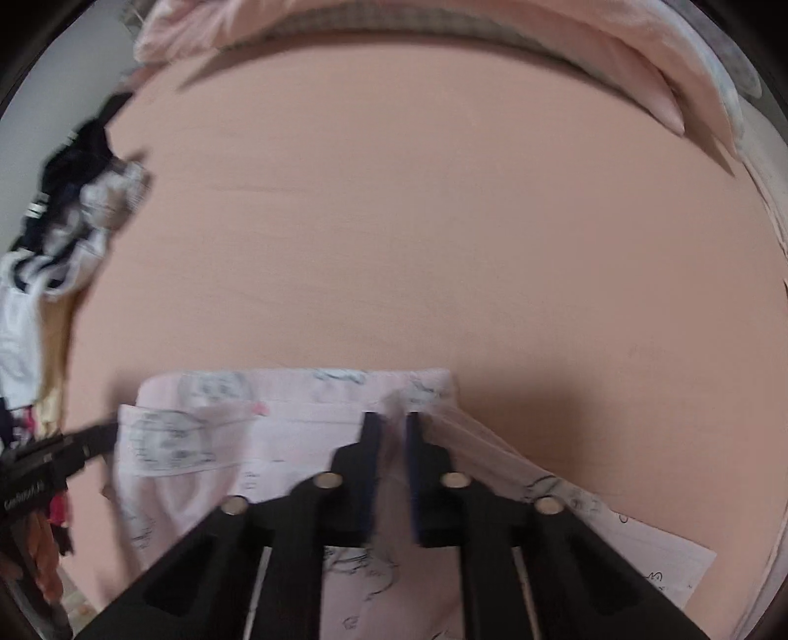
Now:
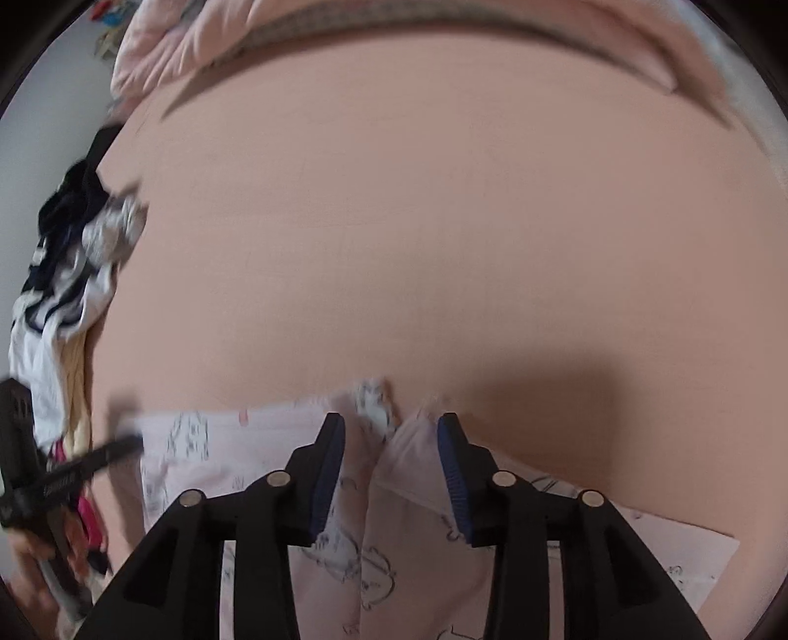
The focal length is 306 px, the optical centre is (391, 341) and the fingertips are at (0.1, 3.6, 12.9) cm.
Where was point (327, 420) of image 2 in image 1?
[367, 420]
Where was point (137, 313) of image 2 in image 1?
[132, 284]
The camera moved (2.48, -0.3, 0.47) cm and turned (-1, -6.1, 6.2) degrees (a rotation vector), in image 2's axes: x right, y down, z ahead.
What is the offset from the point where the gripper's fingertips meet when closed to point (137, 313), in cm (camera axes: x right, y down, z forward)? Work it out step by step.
In image 1: (132, 284)
Lens distortion: large, but it has little effect on this depth
With the camera's turn undone = (132, 284) rotated by (1, 6.1, -6.2) degrees = (178, 308)
Shift in x = 178 - 137 = 41 px
Pixels from centre = 178 - 391 = -213 px
Depth = (focal length × move right - pixels from centre × move ahead) / shift = (306 × 2.48 - (-213) × 0.47) / 41 = (758.88 - (-100.11)) / 41 = 858.99 / 41 = 21.0 cm
Right of the camera ≈ -23.6 cm
Down from the camera ≈ -2.6 cm
Offset = (right, down, depth) - fingertips = (-23.6, -2.6, 21.0) - (0.1, 3.6, 12.9) = (-23.7, -6.2, 8.1) cm
Between the fingers? no
